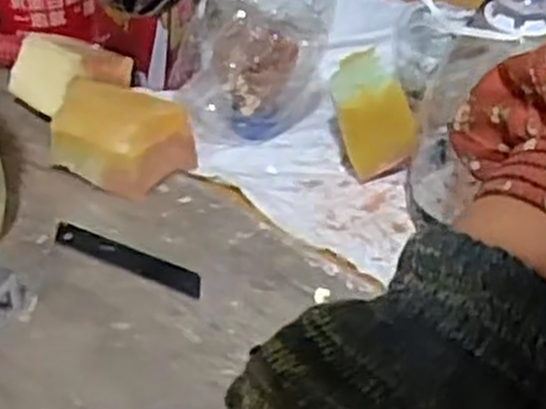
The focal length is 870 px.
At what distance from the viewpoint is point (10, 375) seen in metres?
0.429

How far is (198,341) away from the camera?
1.449 feet

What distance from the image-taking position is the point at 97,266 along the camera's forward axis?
48.6cm

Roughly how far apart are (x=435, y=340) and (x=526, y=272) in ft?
0.107

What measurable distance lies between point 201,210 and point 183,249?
0.034 metres

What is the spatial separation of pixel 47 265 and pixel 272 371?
27.0cm

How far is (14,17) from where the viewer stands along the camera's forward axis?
0.630 metres

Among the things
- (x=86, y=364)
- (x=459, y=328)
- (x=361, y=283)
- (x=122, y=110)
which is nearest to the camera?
(x=459, y=328)

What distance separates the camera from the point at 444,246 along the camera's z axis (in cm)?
25.9

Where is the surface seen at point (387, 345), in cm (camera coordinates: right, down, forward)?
(3.2, 3.9, 24.2)

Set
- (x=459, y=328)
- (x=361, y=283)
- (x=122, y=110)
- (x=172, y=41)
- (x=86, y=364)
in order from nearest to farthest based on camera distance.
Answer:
(x=459, y=328) → (x=86, y=364) → (x=361, y=283) → (x=122, y=110) → (x=172, y=41)

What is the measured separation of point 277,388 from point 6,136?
39.1cm

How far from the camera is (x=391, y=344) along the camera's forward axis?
0.242 meters

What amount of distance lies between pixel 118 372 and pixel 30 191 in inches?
6.02

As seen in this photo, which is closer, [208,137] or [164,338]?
[164,338]

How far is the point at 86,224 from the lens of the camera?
51.1 centimetres

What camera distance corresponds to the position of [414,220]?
0.527 meters

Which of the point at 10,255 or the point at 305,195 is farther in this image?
the point at 305,195

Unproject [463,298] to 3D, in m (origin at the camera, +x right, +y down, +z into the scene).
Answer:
(0.054, 0.027, 0.249)

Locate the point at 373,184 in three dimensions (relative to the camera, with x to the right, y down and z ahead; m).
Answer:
(0.064, -0.013, 0.559)

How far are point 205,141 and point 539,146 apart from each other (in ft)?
1.082

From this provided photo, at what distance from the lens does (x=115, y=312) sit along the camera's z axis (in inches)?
18.03

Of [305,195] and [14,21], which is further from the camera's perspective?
[14,21]
